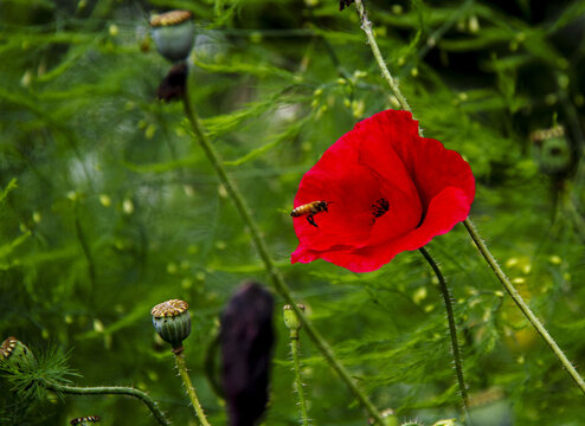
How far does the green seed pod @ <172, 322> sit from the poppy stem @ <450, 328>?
about 0.094 m
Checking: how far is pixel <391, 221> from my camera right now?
about 0.381 m
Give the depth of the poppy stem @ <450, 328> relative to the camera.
about 0.366 m
